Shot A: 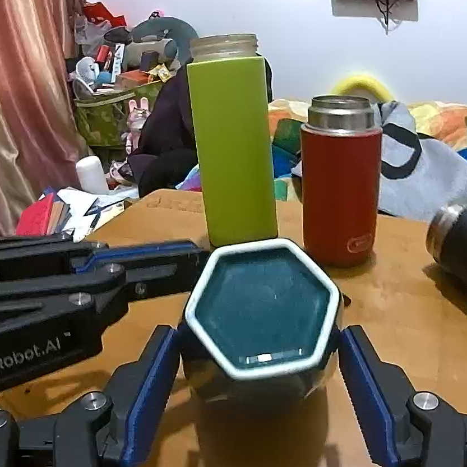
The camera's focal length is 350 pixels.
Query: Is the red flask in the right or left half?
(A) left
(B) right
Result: B
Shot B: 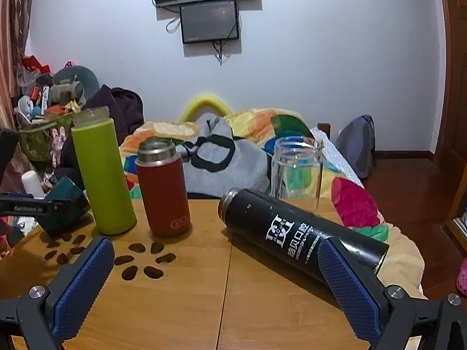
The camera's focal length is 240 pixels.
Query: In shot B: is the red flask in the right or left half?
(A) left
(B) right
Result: A
